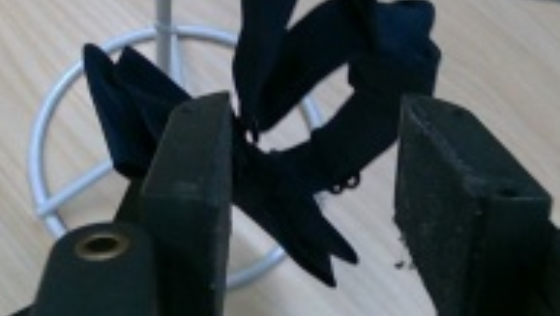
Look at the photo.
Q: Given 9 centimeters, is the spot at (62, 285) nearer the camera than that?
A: Yep.
